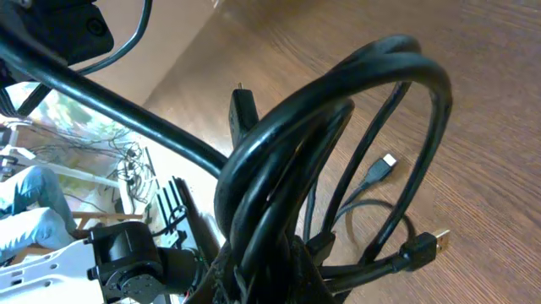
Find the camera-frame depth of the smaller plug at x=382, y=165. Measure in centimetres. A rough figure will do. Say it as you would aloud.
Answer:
Thirty-three centimetres.
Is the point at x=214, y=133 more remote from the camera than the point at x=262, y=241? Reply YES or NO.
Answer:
YES.
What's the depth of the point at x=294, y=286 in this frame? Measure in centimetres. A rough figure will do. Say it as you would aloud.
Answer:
Six centimetres.
